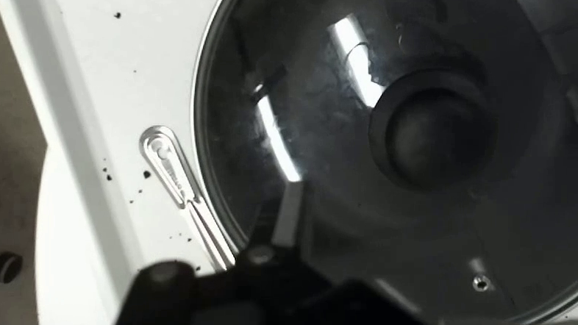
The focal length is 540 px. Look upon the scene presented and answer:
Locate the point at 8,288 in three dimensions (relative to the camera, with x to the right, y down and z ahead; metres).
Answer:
(-0.684, 0.309, 1.443)

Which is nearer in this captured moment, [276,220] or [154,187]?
[276,220]

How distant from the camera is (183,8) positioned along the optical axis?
16.27 inches

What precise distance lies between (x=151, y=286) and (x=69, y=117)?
0.358 m

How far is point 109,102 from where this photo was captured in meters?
0.439

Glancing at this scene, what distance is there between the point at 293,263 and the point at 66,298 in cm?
42.5

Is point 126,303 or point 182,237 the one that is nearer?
point 126,303

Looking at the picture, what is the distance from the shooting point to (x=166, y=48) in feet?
1.385

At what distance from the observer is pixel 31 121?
1.348 metres

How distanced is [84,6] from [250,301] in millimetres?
374

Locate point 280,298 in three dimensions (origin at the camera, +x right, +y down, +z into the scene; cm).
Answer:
(-0.1, 2.6, 10.4)

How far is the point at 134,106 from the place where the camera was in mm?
436

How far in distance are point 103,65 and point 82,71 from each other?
17mm

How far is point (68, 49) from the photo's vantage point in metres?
0.433

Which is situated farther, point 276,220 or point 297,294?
point 276,220

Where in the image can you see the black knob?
(432, 134)

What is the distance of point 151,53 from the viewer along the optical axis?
1.395ft

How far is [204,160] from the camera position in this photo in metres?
0.314
